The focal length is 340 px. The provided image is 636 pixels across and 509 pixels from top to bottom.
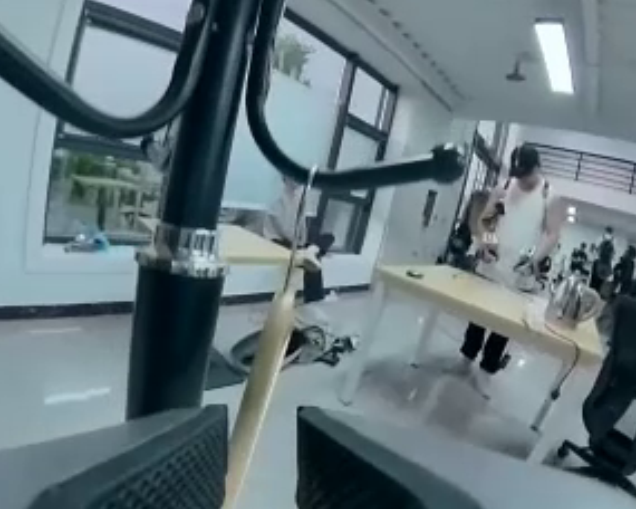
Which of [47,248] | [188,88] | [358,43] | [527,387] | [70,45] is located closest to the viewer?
[188,88]

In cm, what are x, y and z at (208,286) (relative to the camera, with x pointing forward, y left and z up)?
(16.6, 5.5, -1.7)

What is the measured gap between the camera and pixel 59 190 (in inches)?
67.10

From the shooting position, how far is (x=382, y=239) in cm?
413.9

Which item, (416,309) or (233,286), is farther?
(416,309)

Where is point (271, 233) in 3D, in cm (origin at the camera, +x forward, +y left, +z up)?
(306.1, 42.6, 19.3)

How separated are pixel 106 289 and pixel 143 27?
1.74m

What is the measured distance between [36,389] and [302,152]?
111.47 inches

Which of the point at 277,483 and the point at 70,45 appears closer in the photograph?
the point at 277,483

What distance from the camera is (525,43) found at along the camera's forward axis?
8.962ft

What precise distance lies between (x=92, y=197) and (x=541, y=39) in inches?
134.12

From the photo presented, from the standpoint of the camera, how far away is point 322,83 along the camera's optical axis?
10.290 ft

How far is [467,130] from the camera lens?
15.256 ft

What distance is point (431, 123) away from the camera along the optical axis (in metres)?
4.18

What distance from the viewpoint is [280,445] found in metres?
1.32

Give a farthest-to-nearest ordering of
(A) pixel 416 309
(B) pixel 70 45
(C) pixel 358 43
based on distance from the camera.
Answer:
1. (A) pixel 416 309
2. (C) pixel 358 43
3. (B) pixel 70 45

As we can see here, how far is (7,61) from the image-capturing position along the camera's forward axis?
6.9 cm

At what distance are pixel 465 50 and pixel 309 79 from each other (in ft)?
5.88

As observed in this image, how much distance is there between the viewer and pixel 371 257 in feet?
13.86

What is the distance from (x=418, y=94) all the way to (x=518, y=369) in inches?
123.72

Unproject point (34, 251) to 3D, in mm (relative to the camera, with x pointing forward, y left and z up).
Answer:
(1492, 1583, 1)

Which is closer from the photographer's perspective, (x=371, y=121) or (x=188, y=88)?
(x=188, y=88)

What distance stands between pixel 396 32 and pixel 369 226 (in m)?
2.24
